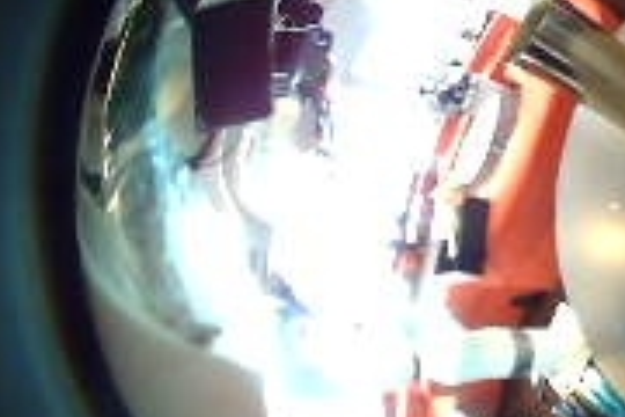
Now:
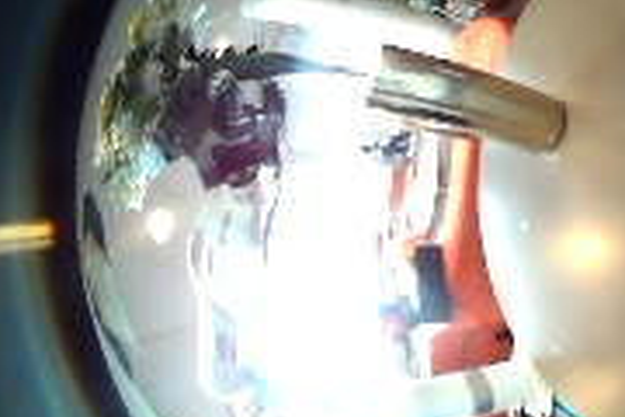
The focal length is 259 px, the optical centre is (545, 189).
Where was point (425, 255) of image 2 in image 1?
[474, 206]
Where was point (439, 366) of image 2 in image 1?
[450, 314]
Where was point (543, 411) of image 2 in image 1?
[569, 384]
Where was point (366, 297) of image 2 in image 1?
[389, 230]
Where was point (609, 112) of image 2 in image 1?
out of view
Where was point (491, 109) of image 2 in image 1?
out of view
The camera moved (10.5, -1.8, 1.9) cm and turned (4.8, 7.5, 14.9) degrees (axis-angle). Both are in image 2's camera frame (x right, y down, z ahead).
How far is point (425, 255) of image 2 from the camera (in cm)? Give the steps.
Same point in image 1: (474, 206)
Lens distortion: too large to triangulate
Depth by eye ≈ 112.2 cm
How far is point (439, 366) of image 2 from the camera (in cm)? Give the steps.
Same point in image 1: (450, 314)
Lens distortion: too large to triangulate
Depth by eye ≈ 136.3 cm
